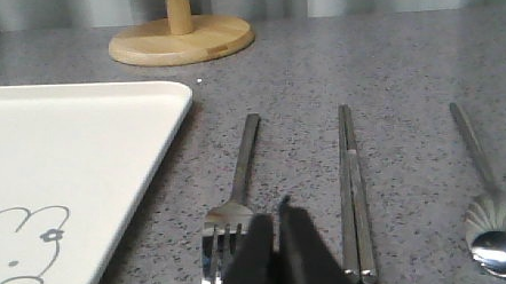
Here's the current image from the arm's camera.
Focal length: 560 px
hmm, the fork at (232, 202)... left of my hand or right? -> Left.
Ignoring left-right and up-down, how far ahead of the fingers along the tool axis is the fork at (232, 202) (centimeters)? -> 17 centimeters.
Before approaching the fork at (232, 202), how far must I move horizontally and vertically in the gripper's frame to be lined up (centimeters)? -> 2 centimeters to the left, then 9 centimeters down.
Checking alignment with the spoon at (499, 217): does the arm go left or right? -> Right.
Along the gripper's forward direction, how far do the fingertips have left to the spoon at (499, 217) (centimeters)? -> 13 centimeters.
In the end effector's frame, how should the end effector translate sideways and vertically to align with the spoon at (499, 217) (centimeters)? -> 10 centimeters to the right, then 7 centimeters down.
